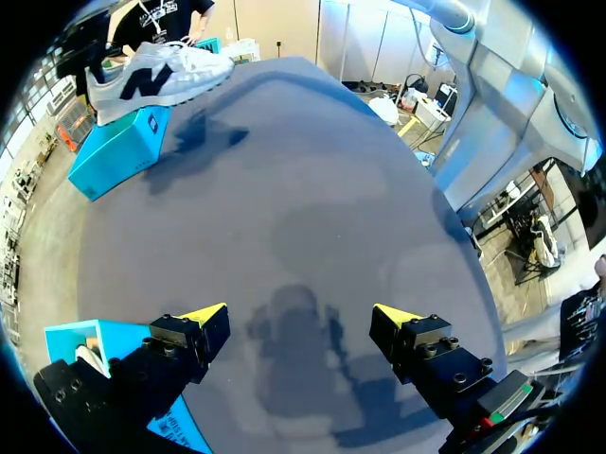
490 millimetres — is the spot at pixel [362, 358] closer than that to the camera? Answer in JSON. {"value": true}
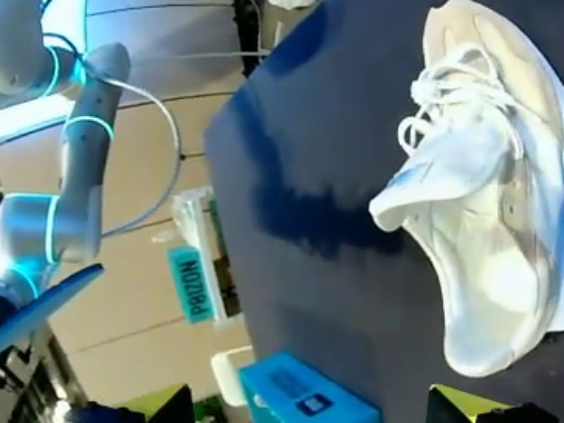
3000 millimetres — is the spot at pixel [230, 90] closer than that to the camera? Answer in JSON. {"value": true}
